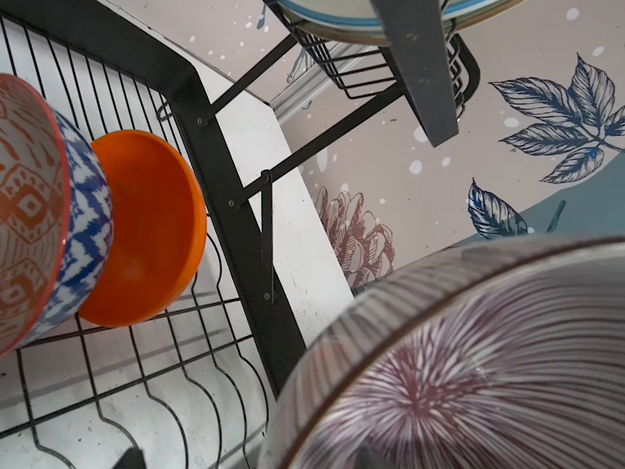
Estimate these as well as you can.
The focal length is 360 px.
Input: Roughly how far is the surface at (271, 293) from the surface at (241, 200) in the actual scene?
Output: Roughly 91 mm.
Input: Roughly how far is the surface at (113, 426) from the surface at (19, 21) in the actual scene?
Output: Roughly 294 mm.
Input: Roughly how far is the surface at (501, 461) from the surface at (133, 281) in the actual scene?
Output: Roughly 196 mm.
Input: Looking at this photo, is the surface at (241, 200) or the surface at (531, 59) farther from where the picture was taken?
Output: The surface at (531, 59) is further.
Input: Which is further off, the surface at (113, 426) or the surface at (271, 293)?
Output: The surface at (271, 293), I'd say.
